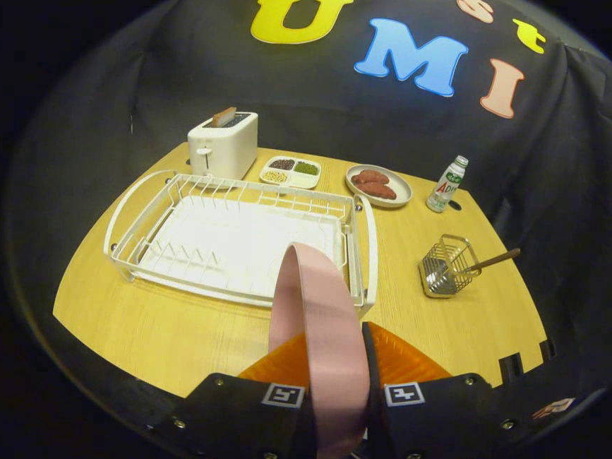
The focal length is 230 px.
> Please report the distance between the lens and the surface at (286, 225). Report lengths in cm. No need to be exact.
about 48 centimetres
> For the log: distance between the dish rack located at (229, 240) and the surface at (332, 152)? Report lengths in cm. No need to be exact.
about 55 centimetres
> Can you see whether the surface at (394, 91) or the dish rack located at (229, 240) is farther from the camera?
the surface at (394, 91)
> Is the surface at (252, 282) farther from the camera than the surface at (322, 406)? True or false?
true
> what is distance of the surface at (332, 152) to the camera
Report lengths in cm. No need to be exact.
about 79 centimetres
> is the surface at (426, 184) closer than 60 centimetres to the camera
True or false?
false
